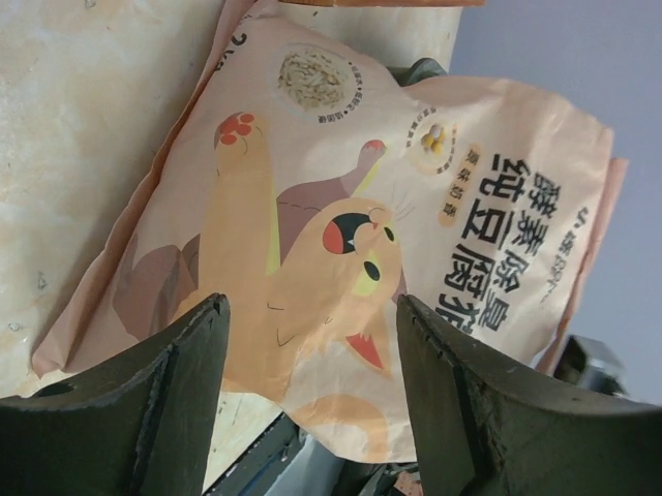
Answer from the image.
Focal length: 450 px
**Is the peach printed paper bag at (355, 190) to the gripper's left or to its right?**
Right

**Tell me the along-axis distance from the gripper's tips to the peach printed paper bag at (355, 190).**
9.4 centimeters

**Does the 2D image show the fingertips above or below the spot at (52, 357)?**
Above

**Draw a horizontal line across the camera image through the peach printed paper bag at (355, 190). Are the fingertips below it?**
Yes

